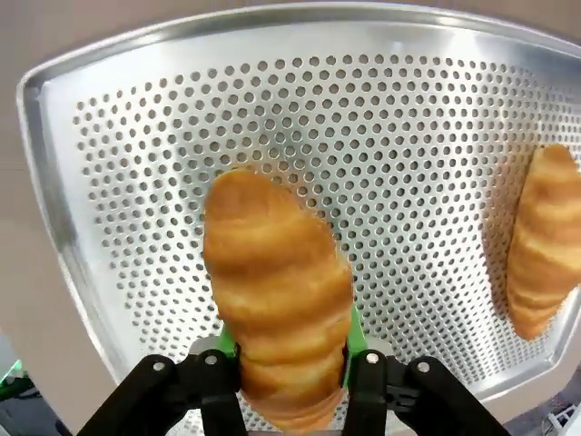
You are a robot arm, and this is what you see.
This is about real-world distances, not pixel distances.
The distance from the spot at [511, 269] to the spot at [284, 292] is 16.9 centimeters.
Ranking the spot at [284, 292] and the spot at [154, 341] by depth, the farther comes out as the spot at [154, 341].
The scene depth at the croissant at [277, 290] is 10.4 centimeters.
